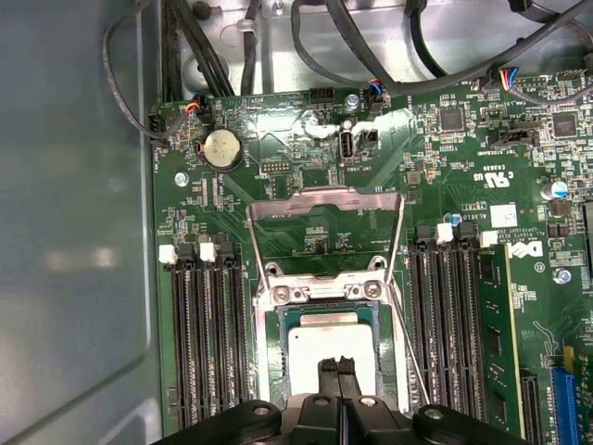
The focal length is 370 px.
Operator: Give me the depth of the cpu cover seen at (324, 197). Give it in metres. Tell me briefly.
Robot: The camera is 0.186 m from the cpu cover seen at (324, 197).
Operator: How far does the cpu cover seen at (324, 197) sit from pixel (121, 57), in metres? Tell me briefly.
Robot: 0.120 m
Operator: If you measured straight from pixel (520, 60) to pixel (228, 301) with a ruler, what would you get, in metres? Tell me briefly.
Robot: Roughly 0.209 m.
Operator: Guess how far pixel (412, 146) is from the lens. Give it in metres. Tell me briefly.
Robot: Roughly 0.193 m.
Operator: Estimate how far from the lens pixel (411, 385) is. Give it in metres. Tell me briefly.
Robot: 0.185 m, roughly.
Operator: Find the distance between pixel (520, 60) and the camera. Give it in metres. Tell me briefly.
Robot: 0.204 m from the camera.
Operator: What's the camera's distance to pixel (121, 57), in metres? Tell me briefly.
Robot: Roughly 0.177 m.
